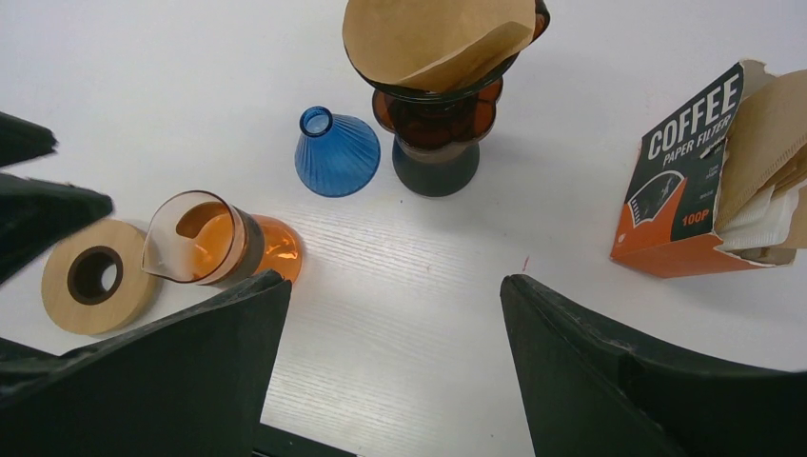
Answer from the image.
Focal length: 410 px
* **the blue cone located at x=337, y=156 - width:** 9.0 centimeters
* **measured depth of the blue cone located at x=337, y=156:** 41.3 centimeters
